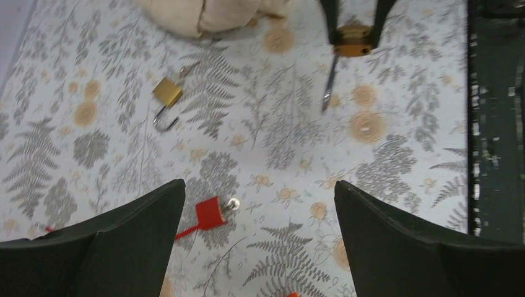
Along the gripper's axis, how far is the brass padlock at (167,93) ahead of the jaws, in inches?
8.8 inches
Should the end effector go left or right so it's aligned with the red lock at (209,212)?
left
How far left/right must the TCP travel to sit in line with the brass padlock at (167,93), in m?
left 0.134 metres
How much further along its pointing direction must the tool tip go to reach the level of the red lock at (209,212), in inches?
2.6 inches
